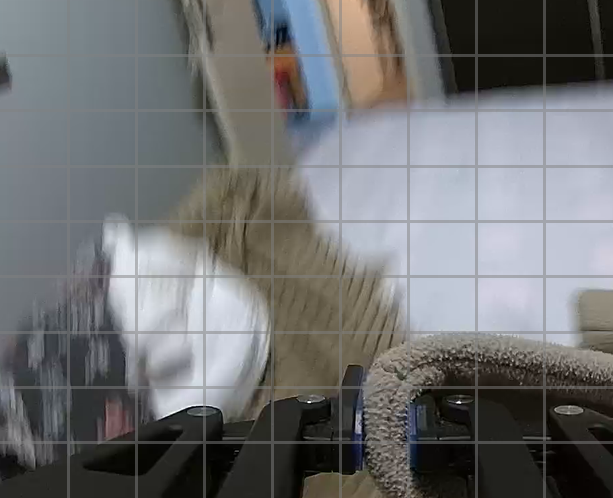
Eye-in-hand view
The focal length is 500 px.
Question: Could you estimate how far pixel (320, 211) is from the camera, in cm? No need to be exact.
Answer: 97

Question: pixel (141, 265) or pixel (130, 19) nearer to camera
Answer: pixel (141, 265)

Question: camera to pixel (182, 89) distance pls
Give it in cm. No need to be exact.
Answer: 188

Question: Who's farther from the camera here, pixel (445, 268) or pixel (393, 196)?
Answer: pixel (393, 196)

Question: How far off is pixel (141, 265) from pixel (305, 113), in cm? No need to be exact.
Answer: 354

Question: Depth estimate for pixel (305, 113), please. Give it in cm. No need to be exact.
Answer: 373

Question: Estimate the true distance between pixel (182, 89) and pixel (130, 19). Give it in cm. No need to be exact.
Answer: 37

